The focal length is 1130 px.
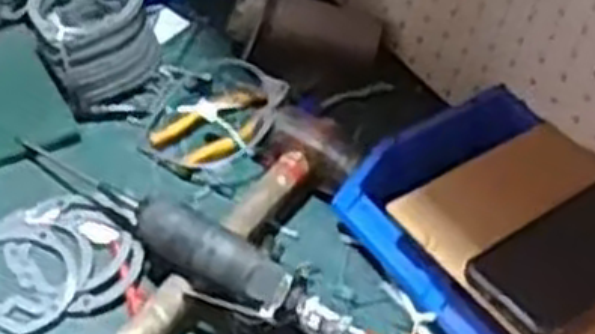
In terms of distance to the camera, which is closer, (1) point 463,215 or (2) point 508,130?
(1) point 463,215

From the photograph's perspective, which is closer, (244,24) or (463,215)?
(463,215)

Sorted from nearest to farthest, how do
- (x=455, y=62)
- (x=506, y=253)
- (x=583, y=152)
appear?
1. (x=506, y=253)
2. (x=583, y=152)
3. (x=455, y=62)

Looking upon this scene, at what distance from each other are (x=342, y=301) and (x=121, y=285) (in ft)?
0.571

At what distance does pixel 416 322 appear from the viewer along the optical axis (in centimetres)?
88.1

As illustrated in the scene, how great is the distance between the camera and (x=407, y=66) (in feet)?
3.510

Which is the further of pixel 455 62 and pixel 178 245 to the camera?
pixel 455 62

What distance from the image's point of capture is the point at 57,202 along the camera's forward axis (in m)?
0.927

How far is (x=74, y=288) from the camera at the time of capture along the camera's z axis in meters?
0.874

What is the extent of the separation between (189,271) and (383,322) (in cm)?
16.3

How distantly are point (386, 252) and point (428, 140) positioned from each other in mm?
99

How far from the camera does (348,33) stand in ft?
3.437

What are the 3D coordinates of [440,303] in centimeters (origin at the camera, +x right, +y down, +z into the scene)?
(10.9, 10.4, 86.7)

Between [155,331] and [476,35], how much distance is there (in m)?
0.383

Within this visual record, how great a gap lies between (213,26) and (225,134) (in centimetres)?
16.4

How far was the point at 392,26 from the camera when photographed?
1.058 m

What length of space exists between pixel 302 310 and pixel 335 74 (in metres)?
0.325

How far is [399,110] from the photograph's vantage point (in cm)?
106.7

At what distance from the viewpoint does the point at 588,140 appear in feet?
3.006

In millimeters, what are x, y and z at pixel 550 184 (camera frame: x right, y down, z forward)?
(197, 13, 884)

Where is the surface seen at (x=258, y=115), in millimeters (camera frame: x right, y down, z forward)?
(-34, -45, 983)

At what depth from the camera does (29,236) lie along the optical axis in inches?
35.57

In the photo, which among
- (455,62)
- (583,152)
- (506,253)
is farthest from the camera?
(455,62)
